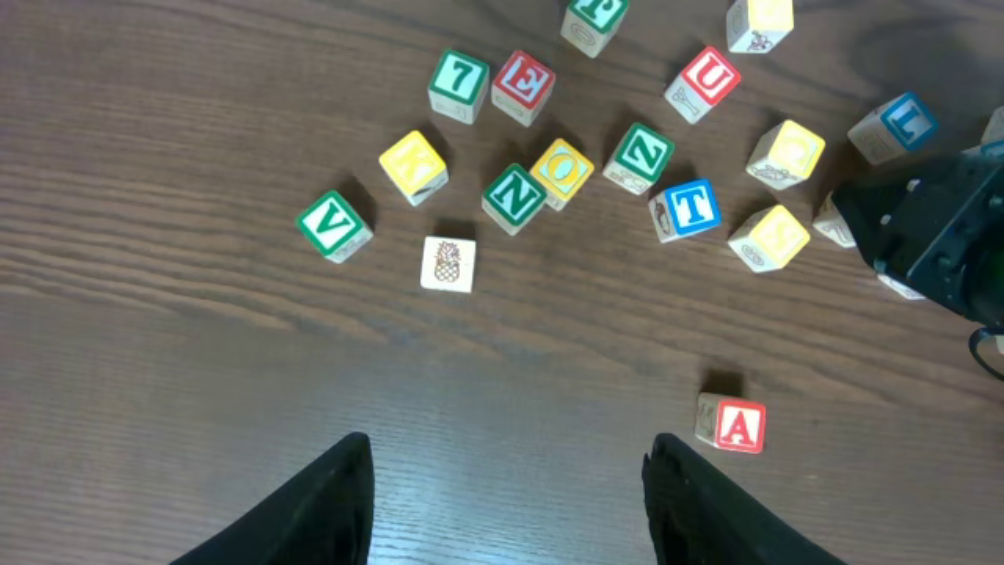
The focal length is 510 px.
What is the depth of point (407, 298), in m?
0.330
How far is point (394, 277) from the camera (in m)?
0.331
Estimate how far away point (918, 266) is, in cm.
24.0
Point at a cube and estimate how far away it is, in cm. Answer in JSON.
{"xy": [458, 85], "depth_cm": 31.1}
